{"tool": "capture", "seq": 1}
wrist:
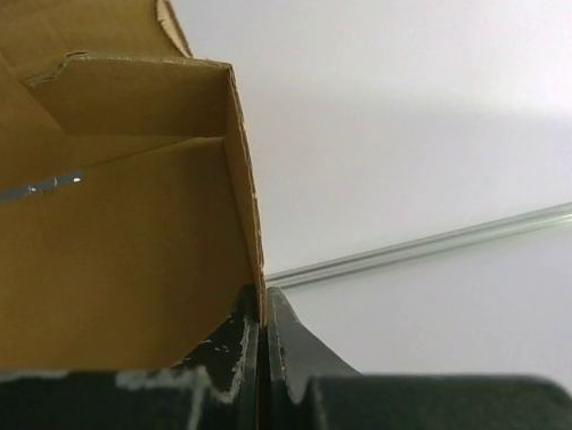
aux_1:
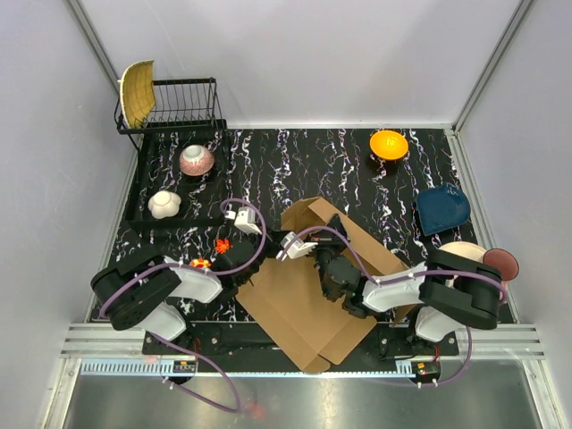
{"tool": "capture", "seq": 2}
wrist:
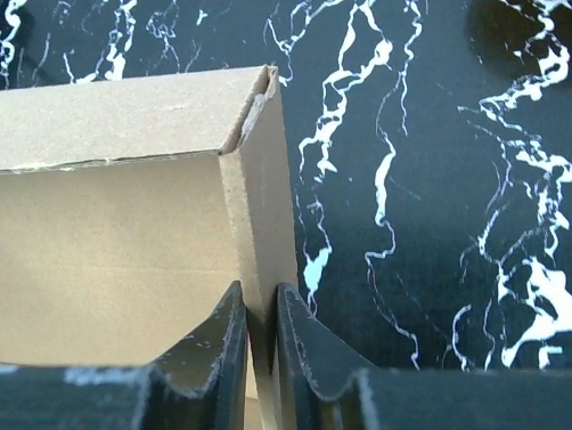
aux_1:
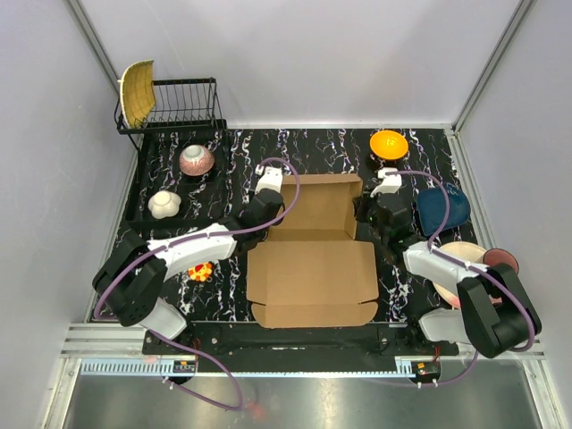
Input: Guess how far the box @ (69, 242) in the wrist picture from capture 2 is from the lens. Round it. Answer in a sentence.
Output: The box @ (69, 242) in the wrist picture from capture 2 lies at roughly 20 cm from the camera.
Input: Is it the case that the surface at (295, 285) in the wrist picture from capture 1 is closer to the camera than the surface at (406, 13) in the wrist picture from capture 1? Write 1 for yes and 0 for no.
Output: 0
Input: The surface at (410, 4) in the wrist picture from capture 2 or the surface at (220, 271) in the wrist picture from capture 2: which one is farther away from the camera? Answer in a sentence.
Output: Between the surface at (220, 271) in the wrist picture from capture 2 and the surface at (410, 4) in the wrist picture from capture 2, the one that lies farther from the camera is the surface at (410, 4) in the wrist picture from capture 2.
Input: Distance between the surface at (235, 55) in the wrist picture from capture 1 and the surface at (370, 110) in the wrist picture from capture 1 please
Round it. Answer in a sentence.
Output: The distance separating the surface at (235, 55) in the wrist picture from capture 1 and the surface at (370, 110) in the wrist picture from capture 1 is roughly 21 cm.
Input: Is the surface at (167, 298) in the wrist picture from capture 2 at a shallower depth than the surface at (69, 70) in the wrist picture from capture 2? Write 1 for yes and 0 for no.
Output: 1
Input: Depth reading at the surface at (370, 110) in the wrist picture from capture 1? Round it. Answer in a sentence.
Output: The distance from the camera to the surface at (370, 110) in the wrist picture from capture 1 comes out to 66 cm.
